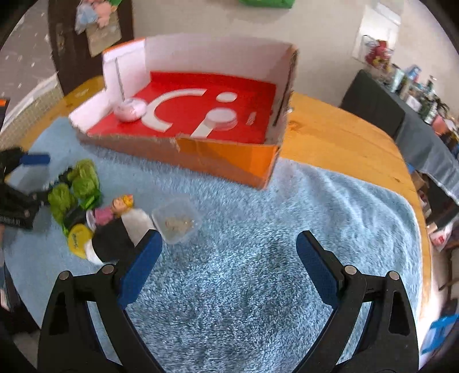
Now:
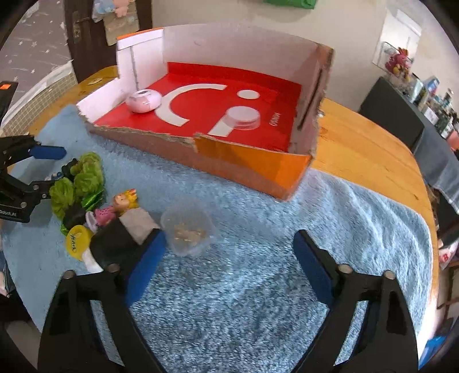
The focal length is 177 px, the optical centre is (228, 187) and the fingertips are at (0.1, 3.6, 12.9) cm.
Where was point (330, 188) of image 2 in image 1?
[305, 176]
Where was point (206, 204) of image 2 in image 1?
[191, 197]
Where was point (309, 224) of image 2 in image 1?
[286, 208]
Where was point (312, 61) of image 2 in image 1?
[285, 61]
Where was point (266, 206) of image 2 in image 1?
[245, 195]
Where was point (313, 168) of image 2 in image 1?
[288, 159]
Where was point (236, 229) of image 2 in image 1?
[219, 216]
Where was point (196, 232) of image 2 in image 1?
[184, 222]
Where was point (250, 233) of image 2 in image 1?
[231, 219]
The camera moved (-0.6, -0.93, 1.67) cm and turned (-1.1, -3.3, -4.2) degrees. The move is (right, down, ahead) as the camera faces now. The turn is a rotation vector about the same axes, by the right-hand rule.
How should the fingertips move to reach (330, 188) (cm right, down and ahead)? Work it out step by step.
Same point in image 1: (305, 176)
Lens distortion: too large to triangulate
Depth by eye ≈ 13.5 cm
Right of the camera ≈ 8.8 cm
Down from the camera ≈ 0.1 cm
Offset = (right, down, depth) - fingertips = (8.8, 0.1, 13.5) - (0.1, 3.6, 12.9) = (8.7, -3.5, 0.6) cm
Between the fingers? no
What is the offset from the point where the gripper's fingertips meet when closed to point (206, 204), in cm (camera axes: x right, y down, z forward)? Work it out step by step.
Same point in image 1: (191, 197)
Lens distortion: small
Without the rotation = (191, 197) rotated by (1.1, 3.3, 4.2) degrees = (201, 191)
Shift in y = 191 - 204 = -13 px
Pixels from centre = 191 - 187 = 4 px
Depth = (focal length × move down - pixels from centre × move ahead) / shift = (177 × (-0.93) - 4 × 1.67) / (-13) = (-164.61 - 6.68) / (-13) = -171.29 / (-13) = 13.2 cm
Right of the camera = (x - centre x) × depth / focal length = (206 - 228) × 13.2 / 177 = -1.6 cm
Down from the camera = (y - centre y) × depth / focal length = (204 - 187) × 13.2 / 177 = 1.3 cm
Offset = (right, down, depth) - fingertips = (-1.6, 1.3, 13.2) - (0.1, 3.6, 12.9) = (-1.7, -2.3, 0.3) cm
Between the fingers? no
